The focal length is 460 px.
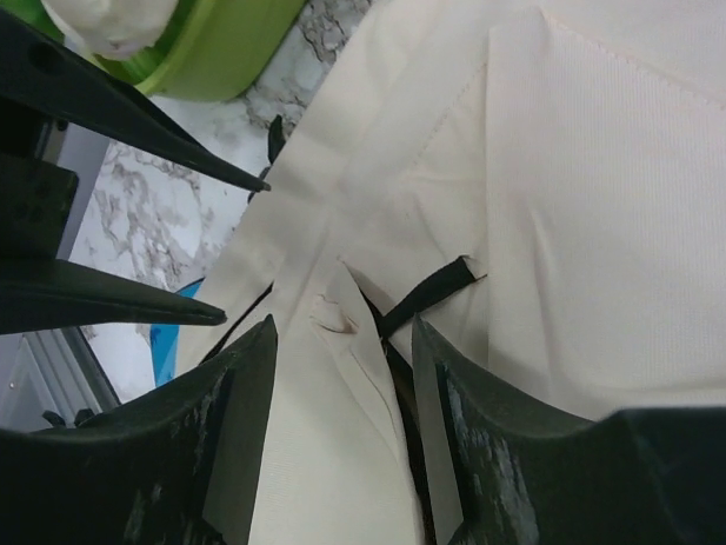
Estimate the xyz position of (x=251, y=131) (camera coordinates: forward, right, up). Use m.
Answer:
(0.360, -0.087, 0.110)

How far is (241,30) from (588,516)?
13.28 inches

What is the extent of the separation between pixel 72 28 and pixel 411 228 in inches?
8.25

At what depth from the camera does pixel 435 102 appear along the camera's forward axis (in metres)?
0.21

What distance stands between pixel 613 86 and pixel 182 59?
249mm

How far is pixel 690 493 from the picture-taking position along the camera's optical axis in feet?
0.10

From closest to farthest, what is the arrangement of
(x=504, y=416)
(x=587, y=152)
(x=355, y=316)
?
(x=504, y=416) → (x=587, y=152) → (x=355, y=316)

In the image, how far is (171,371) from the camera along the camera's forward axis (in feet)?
1.04

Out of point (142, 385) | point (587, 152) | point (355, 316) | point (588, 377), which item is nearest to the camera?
point (588, 377)

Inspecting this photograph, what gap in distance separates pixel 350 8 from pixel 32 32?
228 millimetres

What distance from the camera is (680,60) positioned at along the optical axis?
156 millimetres

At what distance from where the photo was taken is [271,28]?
0.32m

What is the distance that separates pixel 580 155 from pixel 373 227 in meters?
0.09

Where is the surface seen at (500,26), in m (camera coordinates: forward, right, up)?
(0.188, 0.057, 0.101)

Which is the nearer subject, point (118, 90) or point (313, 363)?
point (118, 90)

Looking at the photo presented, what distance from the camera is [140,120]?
0.15 m

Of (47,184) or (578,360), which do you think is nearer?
(578,360)

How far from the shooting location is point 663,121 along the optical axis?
0.514ft

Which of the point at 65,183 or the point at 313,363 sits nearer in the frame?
the point at 65,183

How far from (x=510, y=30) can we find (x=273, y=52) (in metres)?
0.22

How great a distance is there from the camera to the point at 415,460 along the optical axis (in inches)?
7.18

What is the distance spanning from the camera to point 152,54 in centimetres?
29.4

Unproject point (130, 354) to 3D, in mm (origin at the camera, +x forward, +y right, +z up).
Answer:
(443, -225, -80)
